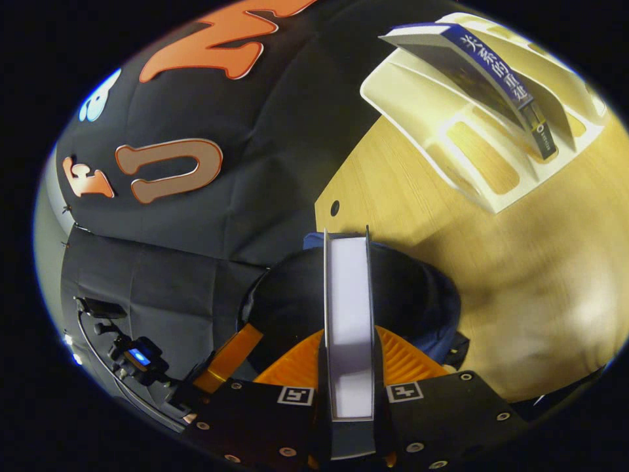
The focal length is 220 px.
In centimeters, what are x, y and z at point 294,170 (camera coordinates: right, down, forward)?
(-6.7, -23.4, 64.1)

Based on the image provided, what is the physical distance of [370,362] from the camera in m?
0.105

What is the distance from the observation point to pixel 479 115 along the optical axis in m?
0.213

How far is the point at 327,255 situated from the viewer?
5.84 inches

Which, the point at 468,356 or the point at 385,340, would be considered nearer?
the point at 385,340

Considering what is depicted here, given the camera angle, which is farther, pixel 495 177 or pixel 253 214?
pixel 253 214

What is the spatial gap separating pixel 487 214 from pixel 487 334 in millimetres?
187

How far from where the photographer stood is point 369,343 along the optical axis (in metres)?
0.113

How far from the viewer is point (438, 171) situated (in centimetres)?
16.8

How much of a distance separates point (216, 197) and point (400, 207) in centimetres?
57.2

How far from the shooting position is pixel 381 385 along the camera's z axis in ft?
0.221

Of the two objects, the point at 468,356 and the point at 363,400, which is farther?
the point at 468,356

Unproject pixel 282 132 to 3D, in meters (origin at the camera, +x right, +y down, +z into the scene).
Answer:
(-0.092, -0.309, 0.491)

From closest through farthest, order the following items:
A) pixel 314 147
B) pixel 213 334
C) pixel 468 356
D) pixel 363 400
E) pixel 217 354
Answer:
pixel 363 400 < pixel 217 354 < pixel 468 356 < pixel 314 147 < pixel 213 334

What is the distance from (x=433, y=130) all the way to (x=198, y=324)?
100.2cm

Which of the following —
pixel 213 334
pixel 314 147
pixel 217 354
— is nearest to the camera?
pixel 217 354

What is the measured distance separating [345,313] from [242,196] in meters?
0.645

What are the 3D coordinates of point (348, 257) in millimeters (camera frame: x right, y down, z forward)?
(23, 17, 145)

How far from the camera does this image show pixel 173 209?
0.620 meters

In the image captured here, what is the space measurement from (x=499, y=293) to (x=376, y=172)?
416 millimetres

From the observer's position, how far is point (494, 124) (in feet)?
0.629

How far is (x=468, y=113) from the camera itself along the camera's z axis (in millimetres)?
234

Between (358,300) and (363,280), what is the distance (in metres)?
0.016
